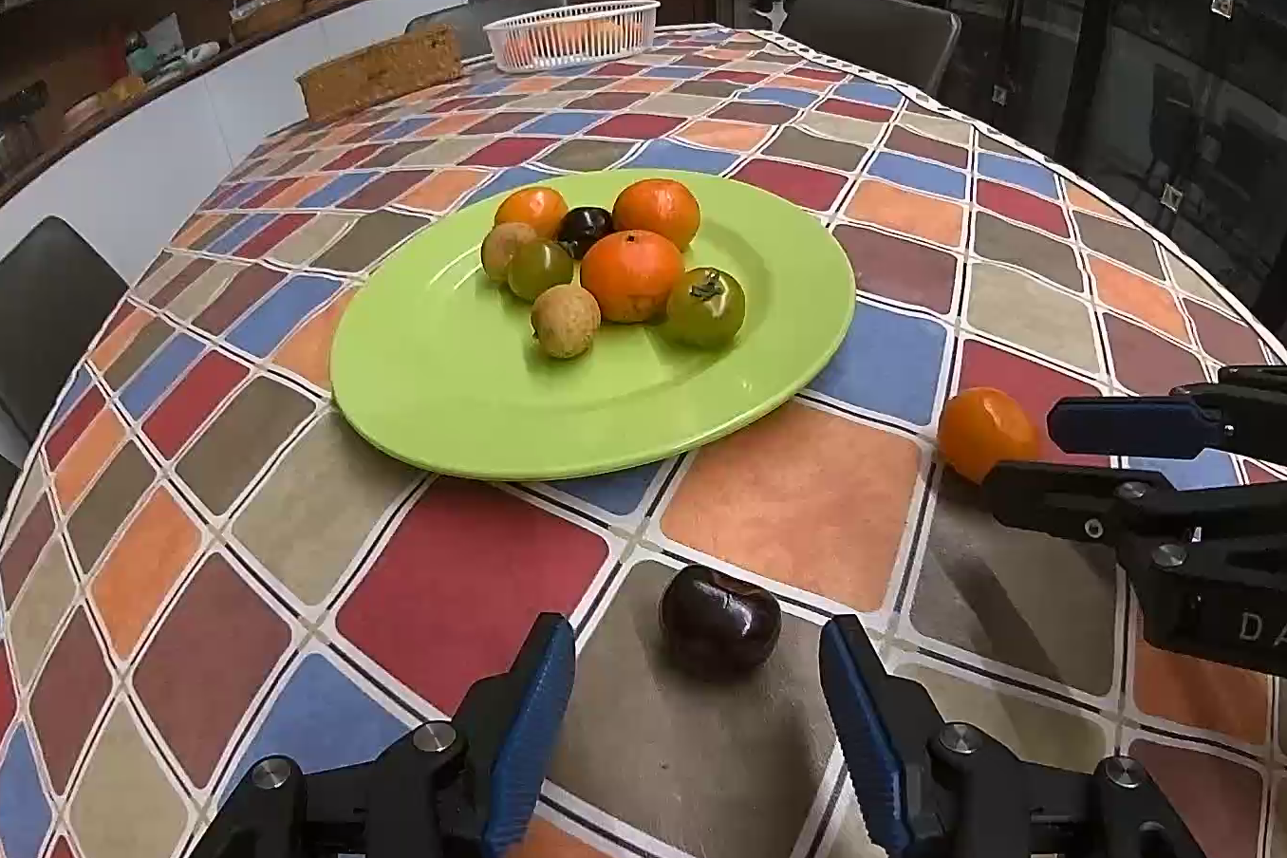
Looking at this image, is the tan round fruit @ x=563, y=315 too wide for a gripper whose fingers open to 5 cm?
No.
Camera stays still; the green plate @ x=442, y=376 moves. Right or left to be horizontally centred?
Right.
